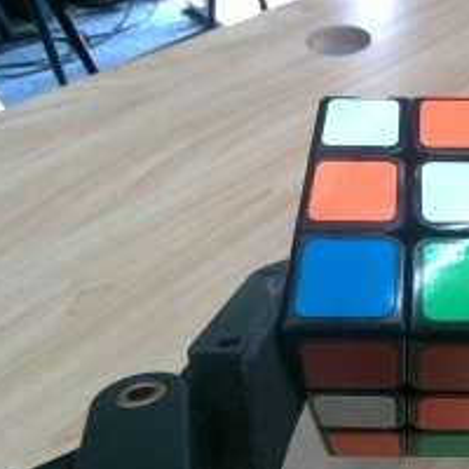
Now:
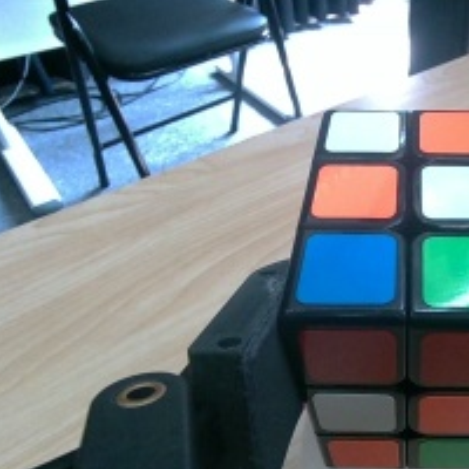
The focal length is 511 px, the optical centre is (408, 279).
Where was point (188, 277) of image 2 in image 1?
[144, 169]
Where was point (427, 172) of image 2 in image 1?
moved
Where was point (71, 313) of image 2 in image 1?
[15, 208]
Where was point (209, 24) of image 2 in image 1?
out of view
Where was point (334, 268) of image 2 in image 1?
moved
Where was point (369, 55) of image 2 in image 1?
out of view
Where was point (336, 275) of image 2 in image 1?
moved
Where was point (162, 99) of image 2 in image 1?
[134, 39]
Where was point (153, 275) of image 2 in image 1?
[105, 168]
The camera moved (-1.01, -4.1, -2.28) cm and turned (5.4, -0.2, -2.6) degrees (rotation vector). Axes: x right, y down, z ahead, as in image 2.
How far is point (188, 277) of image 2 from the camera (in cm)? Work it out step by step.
Same point in image 1: (144, 169)
Lens distortion: small
Without the rotation = (144, 169) rotated by (-5.4, 0.2, 2.6) degrees = (155, 207)
Disparity in y = 207 - 277 = -70 px
Pixels from centre = 207 - 279 = -72 px
Depth = (focal length * move down - pixels from centre * move ahead) / disparity = (511 * (-4.1) - (-72) * (-2.28)) / (-70) = (-2095.1 - 164.16) / (-70) = -2259.26 / (-70) = 32.3 cm
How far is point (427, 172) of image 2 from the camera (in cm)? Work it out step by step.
Same point in image 1: it moved, so can't triangulate
Depth ~ 8.3 cm
